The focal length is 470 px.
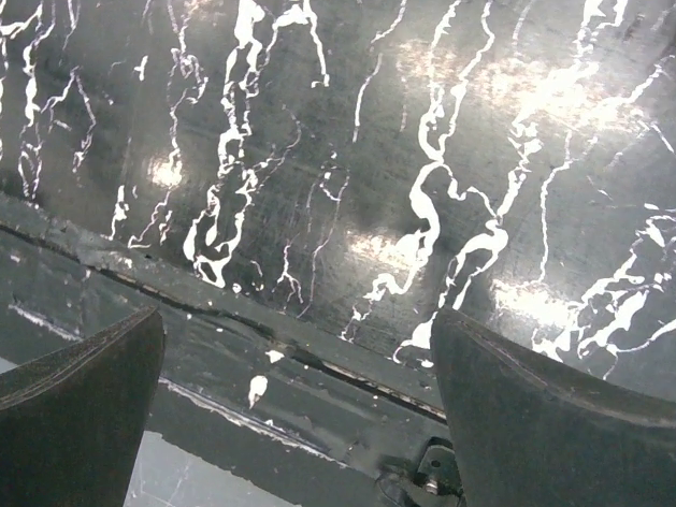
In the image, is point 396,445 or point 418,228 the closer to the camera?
point 418,228

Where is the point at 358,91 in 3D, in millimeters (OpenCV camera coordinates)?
(12, -100, 291)

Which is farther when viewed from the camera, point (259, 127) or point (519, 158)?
point (259, 127)

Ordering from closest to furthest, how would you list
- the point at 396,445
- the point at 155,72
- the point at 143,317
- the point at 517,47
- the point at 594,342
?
the point at 143,317 → the point at 517,47 → the point at 594,342 → the point at 155,72 → the point at 396,445

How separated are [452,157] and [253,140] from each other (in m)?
0.13

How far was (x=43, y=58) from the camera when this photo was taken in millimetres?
332

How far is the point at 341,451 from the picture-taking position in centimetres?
34.7

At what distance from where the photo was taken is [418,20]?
0.906 ft

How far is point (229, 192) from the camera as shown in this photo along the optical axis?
1.060 ft

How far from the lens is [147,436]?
15.09 inches

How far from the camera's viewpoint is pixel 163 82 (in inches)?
12.47

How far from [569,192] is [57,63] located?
362 millimetres

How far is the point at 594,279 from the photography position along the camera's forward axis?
0.29 metres

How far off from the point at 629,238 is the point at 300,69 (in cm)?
22.0

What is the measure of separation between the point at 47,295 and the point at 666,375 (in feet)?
1.49

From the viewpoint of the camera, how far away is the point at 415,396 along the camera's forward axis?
0.33 meters

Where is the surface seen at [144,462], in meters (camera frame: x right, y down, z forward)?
(-0.169, 0.182, 0.391)

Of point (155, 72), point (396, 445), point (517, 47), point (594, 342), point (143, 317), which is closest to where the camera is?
point (143, 317)

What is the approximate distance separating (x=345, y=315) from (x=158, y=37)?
0.23 metres

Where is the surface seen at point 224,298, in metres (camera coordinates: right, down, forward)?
(-0.086, 0.033, 0.343)

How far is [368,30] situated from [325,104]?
0.05 metres

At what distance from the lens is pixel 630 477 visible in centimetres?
6.2
